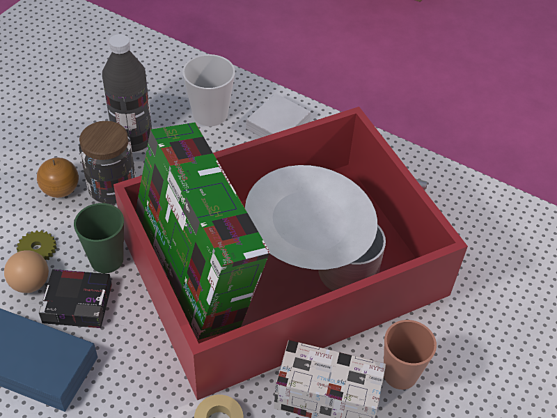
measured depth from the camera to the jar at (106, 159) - 120.1 cm
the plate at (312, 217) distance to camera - 116.5 cm
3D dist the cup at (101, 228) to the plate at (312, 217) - 31.1 cm
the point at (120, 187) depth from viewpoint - 114.5 cm
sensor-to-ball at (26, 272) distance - 112.7 cm
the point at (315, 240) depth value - 113.8 cm
